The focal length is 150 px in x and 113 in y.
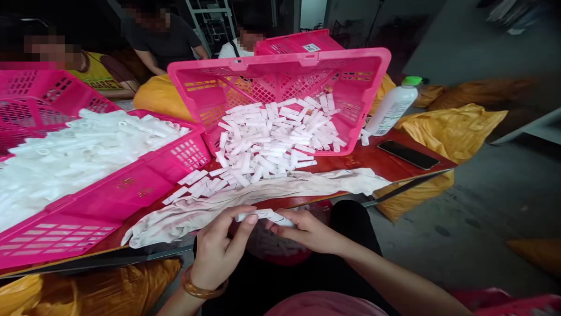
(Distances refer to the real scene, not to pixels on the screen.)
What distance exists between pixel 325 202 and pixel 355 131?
442 mm

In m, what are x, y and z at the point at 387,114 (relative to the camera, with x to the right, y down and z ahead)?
(0.360, -0.195, 0.498)

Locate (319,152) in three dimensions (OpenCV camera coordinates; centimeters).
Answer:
(13.4, -2.5, 51.3)

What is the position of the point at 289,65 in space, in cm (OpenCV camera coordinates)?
(2.6, -37.4, 43.7)

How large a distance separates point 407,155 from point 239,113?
3.194ft

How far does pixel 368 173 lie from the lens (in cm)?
43.5

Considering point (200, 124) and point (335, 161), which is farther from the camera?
point (335, 161)

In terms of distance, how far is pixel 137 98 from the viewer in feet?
2.032

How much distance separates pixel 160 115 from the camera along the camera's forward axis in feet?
1.504

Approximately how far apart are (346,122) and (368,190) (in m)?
0.276

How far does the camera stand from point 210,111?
0.461 metres

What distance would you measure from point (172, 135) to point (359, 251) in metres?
0.522

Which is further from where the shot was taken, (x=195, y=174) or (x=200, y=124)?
(x=195, y=174)

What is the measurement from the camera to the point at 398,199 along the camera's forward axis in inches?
35.27

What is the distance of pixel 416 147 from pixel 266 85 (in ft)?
1.915

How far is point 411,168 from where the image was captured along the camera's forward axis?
1.534 ft

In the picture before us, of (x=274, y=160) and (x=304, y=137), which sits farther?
(x=304, y=137)

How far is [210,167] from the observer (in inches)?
20.00

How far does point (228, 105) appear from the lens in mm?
536

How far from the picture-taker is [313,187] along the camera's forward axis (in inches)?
15.92

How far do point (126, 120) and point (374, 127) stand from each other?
783 millimetres
